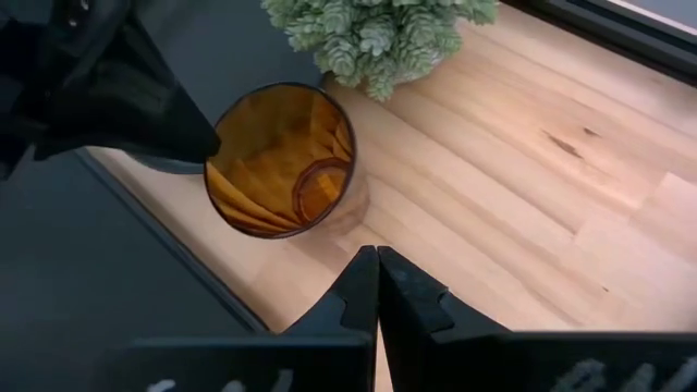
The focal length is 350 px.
<question>Would a left-to-right scan of this photo reach the cup @ (274, 125) before the plant @ (381, 41)?</question>
<answer>yes</answer>
<question>Sweeping your eyes right to left across the picture, which one do you see second, the cup @ (274, 125) or the plant @ (381, 41)?</question>
<answer>the cup</answer>
<question>In OpenGL-style texture coordinates with v = 0 at the bottom of the image, which has the smaller v, the plant @ (381, 41) or the cup @ (274, 125)?</question>
<answer>the cup</answer>
